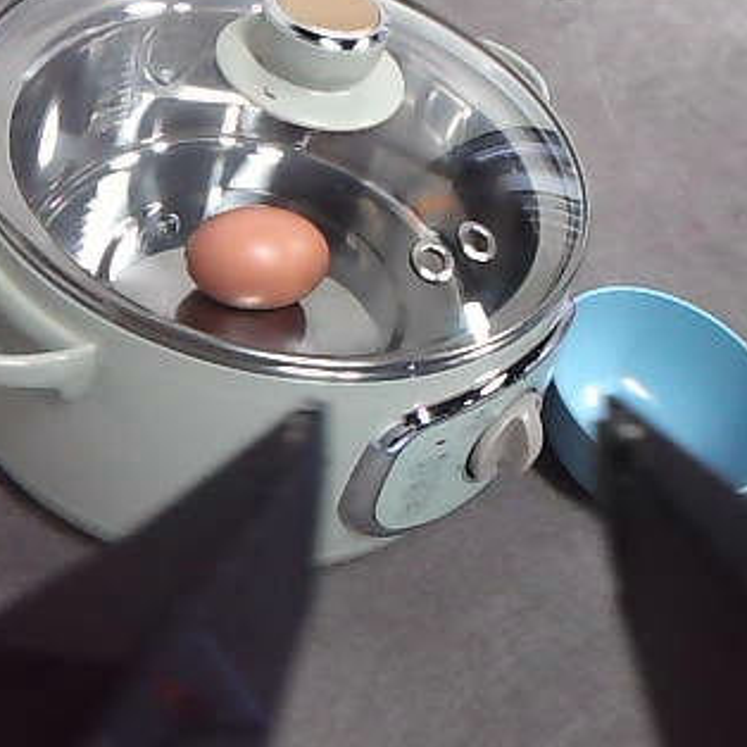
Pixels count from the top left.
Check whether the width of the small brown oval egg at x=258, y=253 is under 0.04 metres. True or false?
false

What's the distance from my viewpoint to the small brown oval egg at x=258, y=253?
45.9 centimetres

